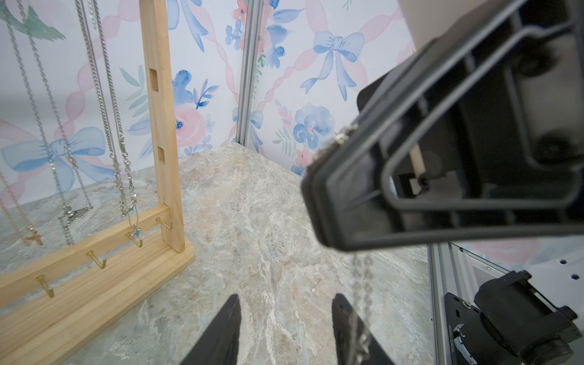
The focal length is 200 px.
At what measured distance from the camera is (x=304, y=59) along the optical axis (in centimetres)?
60.7

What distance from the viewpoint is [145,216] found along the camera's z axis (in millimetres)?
286

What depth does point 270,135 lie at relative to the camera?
0.76 meters

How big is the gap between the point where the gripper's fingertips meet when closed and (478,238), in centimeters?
7.6

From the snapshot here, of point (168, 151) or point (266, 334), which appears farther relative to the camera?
point (266, 334)

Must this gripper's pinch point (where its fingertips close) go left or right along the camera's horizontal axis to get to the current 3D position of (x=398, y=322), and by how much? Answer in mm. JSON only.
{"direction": "right", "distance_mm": 191}

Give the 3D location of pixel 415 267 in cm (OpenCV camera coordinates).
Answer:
(29.2, 17.4, 46.4)

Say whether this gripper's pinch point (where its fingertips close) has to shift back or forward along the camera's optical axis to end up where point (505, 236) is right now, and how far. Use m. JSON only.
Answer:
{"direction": "back", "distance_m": 0.044}

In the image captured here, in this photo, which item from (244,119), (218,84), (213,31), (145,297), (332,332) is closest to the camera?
(145,297)

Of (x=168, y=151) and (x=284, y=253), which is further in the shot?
(x=284, y=253)

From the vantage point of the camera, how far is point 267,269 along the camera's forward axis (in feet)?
1.22

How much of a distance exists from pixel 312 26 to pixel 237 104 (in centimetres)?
33.5

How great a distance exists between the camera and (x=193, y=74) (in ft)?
1.84

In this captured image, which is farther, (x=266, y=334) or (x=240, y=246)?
(x=240, y=246)

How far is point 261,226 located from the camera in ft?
1.49

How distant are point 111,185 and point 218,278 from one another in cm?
33.0

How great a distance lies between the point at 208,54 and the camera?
572 mm

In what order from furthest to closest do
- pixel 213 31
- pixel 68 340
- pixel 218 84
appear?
pixel 218 84 → pixel 213 31 → pixel 68 340

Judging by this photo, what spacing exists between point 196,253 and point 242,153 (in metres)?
0.41

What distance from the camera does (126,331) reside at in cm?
25.6

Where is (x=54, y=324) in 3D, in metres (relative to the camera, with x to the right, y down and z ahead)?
(-0.271, 0.151, 0.236)

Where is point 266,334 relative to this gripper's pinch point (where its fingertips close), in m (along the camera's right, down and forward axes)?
(-0.030, 0.146, 0.194)

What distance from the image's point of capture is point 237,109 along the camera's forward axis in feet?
2.46

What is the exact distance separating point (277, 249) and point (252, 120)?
1.710 ft

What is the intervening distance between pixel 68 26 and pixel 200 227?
15.47 inches

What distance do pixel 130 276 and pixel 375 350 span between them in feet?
1.17

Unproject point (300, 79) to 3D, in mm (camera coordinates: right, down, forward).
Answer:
(40, -307, 633)
